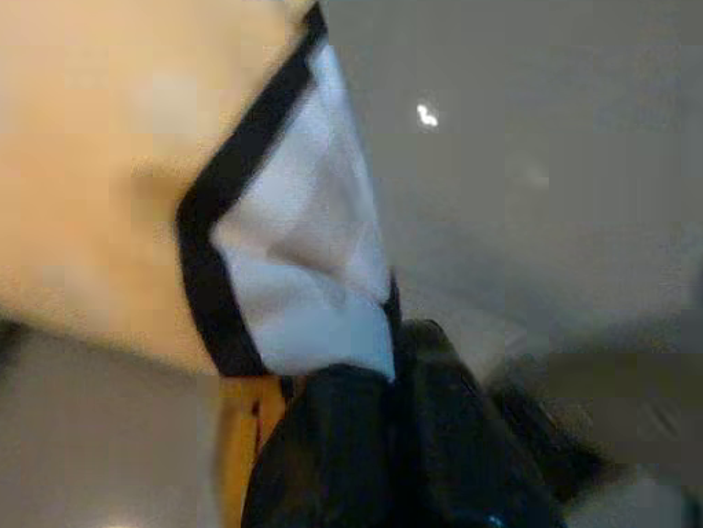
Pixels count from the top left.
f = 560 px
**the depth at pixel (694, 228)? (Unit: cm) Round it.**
92 cm

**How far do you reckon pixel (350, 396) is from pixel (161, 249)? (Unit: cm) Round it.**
3 cm

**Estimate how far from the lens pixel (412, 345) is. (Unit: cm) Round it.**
8 cm

